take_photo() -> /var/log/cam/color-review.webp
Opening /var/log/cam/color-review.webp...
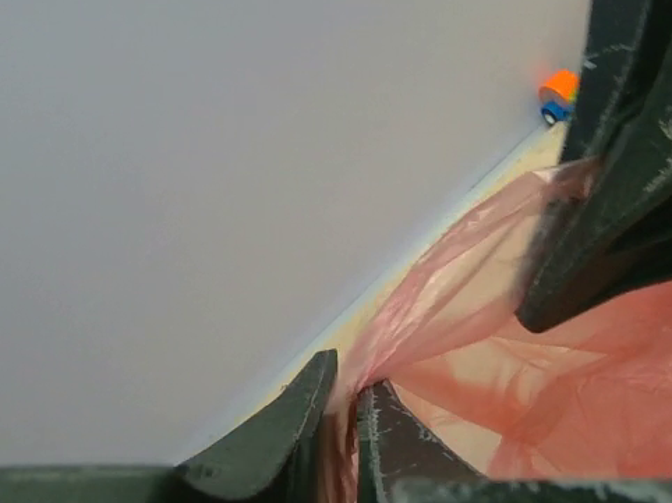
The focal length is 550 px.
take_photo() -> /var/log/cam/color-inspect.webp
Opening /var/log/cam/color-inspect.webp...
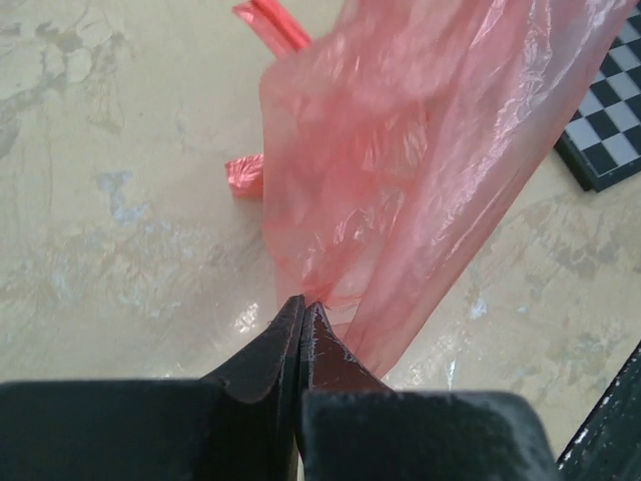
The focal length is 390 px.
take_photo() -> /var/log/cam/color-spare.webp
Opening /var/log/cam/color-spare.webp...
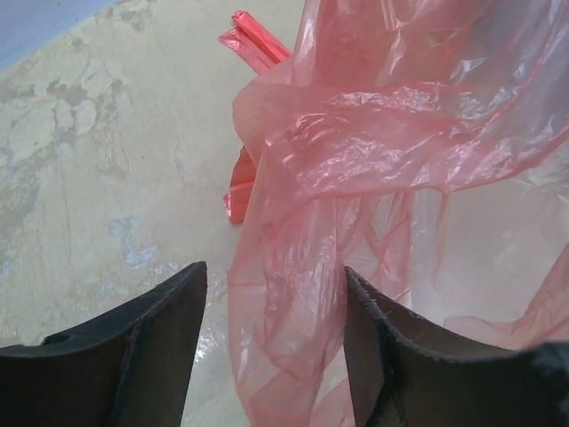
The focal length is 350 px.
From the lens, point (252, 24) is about sixteen inches away.
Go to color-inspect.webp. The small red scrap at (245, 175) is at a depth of fifteen inches.
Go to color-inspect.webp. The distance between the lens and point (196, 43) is seventeen inches.
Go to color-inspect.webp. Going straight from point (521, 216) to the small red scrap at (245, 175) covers twelve inches.
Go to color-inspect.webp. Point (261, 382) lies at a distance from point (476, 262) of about fourteen inches.
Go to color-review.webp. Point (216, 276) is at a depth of twenty-six inches.
